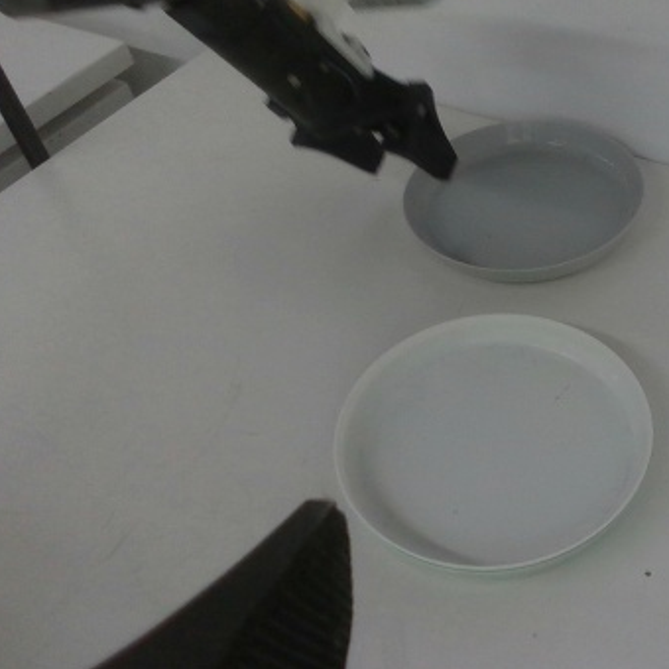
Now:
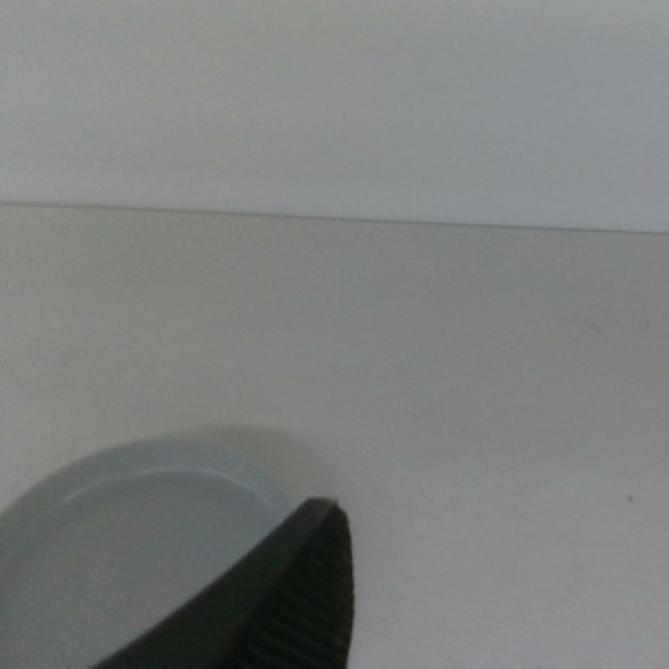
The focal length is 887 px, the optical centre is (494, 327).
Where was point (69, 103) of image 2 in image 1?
[525, 14]
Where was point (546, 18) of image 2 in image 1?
out of view
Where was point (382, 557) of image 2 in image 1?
out of view
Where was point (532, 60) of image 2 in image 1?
out of view
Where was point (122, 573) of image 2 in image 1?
[485, 410]
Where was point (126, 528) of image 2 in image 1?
[494, 376]
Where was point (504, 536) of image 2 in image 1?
out of view
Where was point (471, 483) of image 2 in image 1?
out of view
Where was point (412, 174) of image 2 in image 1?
out of view
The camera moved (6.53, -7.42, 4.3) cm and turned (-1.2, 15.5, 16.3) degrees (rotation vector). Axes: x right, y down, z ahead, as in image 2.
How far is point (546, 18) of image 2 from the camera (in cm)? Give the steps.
Match in image 1: out of view, so can't triangulate
Depth ~ 52.8 cm
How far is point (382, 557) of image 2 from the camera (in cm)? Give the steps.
Match in image 1: out of view, so can't triangulate
Depth ~ 49.0 cm
